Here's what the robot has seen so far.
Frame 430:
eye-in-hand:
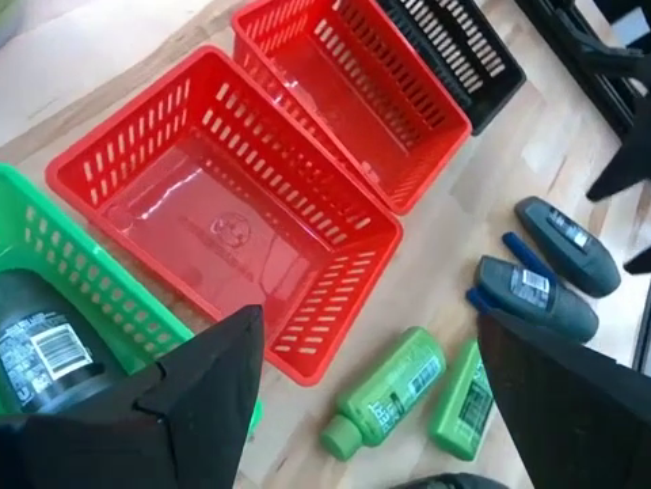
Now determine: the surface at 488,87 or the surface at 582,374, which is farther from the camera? It's the surface at 488,87.
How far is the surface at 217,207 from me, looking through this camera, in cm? Its depth is about 27.0cm.
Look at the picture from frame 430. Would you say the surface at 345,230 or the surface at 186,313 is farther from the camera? I think the surface at 345,230.
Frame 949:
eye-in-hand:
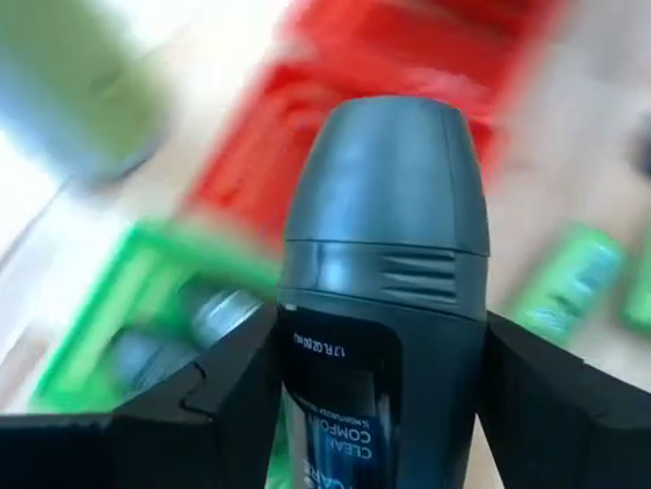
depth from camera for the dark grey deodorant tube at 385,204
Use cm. The dark grey deodorant tube at 385,204 sits about 8.2cm away.
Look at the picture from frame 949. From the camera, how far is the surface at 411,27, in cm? It's 34.8cm away.
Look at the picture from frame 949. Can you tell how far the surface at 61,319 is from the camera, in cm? The surface at 61,319 sits about 29.5cm away.
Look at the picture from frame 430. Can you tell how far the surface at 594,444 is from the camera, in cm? It's 6.6cm away.
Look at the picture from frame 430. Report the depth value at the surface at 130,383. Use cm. Its depth is about 6.7cm.
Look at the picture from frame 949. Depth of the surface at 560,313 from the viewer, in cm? 24.2cm, roughly.
